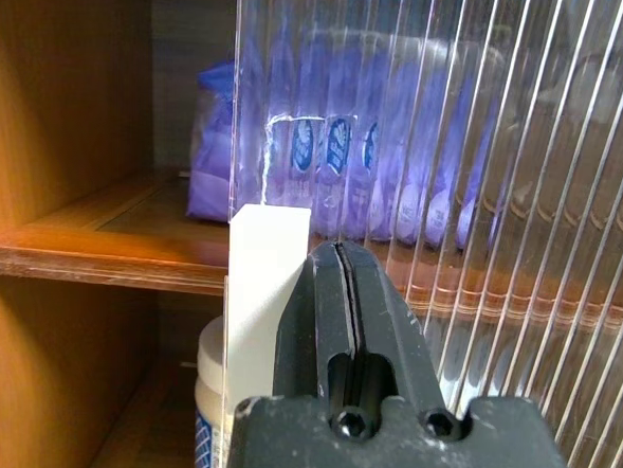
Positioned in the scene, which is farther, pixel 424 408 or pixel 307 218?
pixel 307 218

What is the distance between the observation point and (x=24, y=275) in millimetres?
234

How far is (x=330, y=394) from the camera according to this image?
2.64 inches

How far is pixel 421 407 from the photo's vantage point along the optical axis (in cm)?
6.3

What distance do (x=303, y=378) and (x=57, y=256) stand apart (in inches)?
8.24

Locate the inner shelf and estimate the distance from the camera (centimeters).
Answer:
(88, 249), 23.0 centimeters

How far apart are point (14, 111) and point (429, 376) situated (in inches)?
10.71

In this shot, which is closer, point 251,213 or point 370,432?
point 370,432

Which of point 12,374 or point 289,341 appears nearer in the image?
point 289,341

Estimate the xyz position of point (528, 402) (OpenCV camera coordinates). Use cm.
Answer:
(3.3, 2.6, 6.2)

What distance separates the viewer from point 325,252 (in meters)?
0.098

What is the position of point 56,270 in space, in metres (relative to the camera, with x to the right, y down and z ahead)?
(-0.140, 0.020, 0.225)

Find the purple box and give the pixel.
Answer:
(321, 159)

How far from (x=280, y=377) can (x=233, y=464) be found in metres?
0.017

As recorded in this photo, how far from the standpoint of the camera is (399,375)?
2.51 inches

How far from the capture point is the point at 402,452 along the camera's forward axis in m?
0.054

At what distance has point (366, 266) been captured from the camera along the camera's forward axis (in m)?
0.089

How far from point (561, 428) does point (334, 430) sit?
166 millimetres

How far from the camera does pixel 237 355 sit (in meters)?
0.104

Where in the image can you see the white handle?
(267, 288)
